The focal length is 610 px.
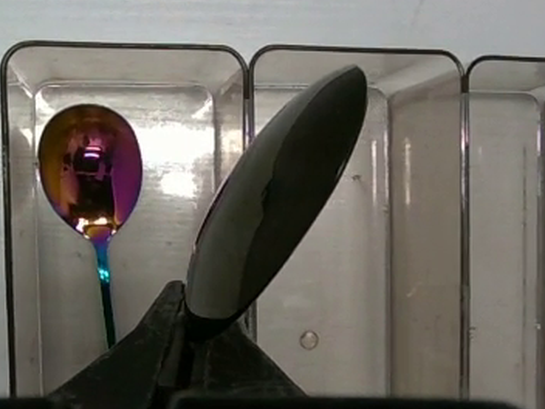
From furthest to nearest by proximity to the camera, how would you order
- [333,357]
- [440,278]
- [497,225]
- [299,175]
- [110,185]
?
[497,225] > [333,357] > [440,278] > [110,185] > [299,175]

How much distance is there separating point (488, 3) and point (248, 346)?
0.25 m

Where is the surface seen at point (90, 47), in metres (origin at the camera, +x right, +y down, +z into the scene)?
(-0.057, -0.049, 0.188)

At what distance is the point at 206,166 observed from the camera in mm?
258

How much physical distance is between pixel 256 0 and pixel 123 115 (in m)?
0.08

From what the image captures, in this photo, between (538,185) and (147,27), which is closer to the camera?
(147,27)

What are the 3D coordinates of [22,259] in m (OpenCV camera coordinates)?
(-0.101, 0.022, 0.238)

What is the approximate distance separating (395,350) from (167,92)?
15.4cm

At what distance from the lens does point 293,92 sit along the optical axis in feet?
0.87

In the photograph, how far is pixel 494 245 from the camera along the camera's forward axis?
0.29 metres

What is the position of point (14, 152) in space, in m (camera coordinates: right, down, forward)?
(-0.103, -0.021, 0.237)

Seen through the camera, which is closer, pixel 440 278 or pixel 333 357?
pixel 440 278

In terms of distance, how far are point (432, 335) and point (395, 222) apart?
0.179ft

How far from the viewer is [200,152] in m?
0.26

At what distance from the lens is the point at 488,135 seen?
0.29 m

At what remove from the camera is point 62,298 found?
242 millimetres

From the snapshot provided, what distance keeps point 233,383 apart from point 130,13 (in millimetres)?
204

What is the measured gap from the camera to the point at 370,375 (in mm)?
278

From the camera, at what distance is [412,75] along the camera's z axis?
24.7cm

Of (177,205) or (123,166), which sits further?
(177,205)

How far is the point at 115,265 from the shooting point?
0.25 metres

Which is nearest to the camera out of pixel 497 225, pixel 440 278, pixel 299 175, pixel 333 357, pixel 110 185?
pixel 299 175

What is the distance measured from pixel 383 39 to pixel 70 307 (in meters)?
0.18
